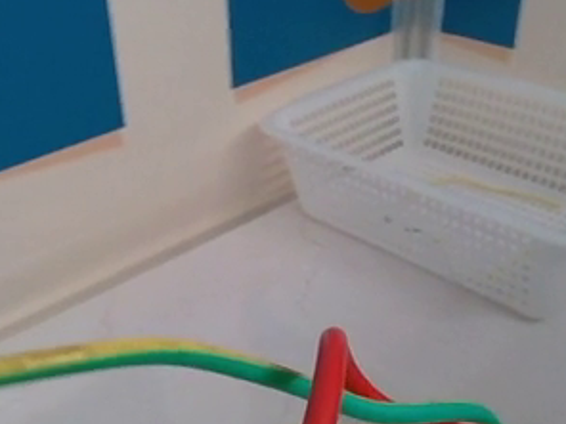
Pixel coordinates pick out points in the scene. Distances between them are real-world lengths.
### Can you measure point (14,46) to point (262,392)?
31.7 cm.

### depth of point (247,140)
78.1 cm.

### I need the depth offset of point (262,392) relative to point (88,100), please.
-8.3 cm.

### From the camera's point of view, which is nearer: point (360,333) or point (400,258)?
Point (360,333).

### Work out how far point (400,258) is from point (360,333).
11.8 cm.

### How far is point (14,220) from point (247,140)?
26.0 cm.

